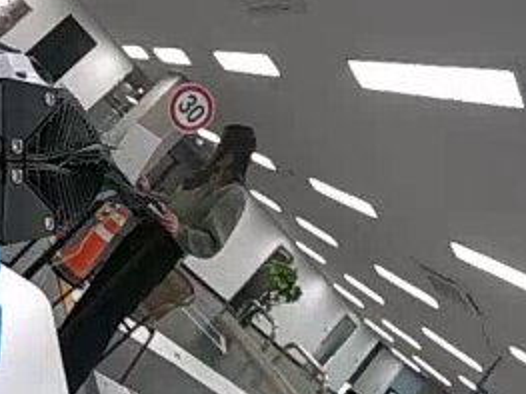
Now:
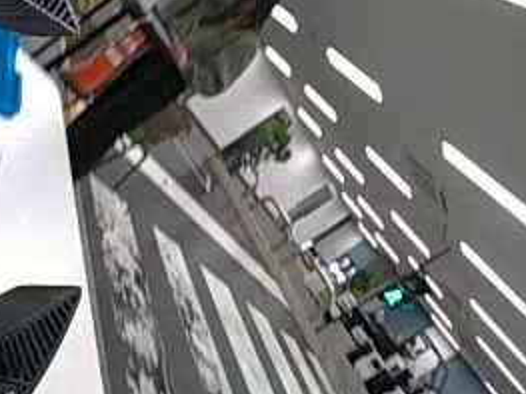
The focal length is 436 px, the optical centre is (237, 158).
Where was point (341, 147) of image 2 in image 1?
[349, 270]
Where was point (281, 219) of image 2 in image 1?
[309, 365]
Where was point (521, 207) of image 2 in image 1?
out of view
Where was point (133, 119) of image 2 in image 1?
[132, 300]
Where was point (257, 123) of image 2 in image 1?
[258, 266]
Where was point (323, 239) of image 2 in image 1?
[359, 376]
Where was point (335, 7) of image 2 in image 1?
[306, 140]
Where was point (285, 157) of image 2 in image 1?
[295, 295]
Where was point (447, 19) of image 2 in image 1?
[413, 128]
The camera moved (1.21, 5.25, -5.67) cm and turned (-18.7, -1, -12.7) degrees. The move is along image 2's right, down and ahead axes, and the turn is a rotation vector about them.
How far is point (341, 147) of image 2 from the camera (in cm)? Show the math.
In image 1: (349, 270)
Lens distortion: small
Corrected for the turn = (349, 270) rotated by (18.7, 1, 12.7) degrees = (342, 148)
Parallax in x = 342 - 341 = 1 px, too small to triangulate
Depth by eye ≈ 660.8 cm
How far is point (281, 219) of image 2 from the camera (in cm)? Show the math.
In image 1: (309, 365)
Lens distortion: small
Corrected for the turn = (309, 365) rotated by (18.7, 1, 12.7) degrees = (282, 221)
Parallax in y = 221 - 219 = 2 px, too small to triangulate
Depth by eye ≈ 654.7 cm
